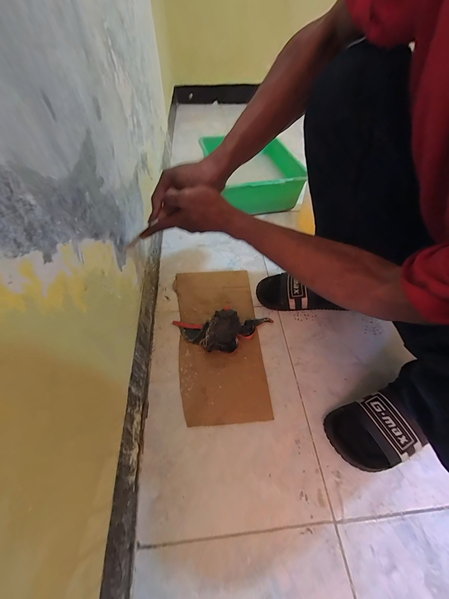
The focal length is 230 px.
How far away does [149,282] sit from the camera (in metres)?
0.539

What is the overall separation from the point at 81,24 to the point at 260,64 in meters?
1.639

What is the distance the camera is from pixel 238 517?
0.347 metres

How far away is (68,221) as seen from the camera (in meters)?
0.225

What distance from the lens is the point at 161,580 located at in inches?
12.18

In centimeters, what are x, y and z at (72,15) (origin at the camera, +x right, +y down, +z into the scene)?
(-16.6, -30.9, 25.3)

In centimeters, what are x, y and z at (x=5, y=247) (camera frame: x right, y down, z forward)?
(-14.2, -3.4, 15.1)

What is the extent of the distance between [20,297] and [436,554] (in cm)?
59.3

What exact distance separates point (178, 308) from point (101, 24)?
481 millimetres

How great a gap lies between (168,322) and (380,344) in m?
0.479

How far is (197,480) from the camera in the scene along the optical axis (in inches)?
14.56

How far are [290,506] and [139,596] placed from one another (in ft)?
0.745

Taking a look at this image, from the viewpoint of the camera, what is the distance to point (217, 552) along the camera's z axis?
0.324 metres

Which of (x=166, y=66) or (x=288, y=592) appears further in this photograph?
(x=166, y=66)

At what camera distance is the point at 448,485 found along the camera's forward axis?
372 millimetres

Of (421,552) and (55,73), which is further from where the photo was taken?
(421,552)

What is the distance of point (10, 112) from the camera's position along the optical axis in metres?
0.161

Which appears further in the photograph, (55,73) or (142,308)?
(142,308)

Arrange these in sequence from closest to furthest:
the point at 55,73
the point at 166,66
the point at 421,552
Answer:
the point at 55,73
the point at 421,552
the point at 166,66

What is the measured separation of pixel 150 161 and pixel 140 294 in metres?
0.410

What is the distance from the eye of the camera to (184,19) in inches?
45.51

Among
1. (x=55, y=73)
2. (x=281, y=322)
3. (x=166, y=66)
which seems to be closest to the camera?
(x=55, y=73)

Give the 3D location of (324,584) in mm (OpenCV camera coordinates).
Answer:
(134, 381, 310)
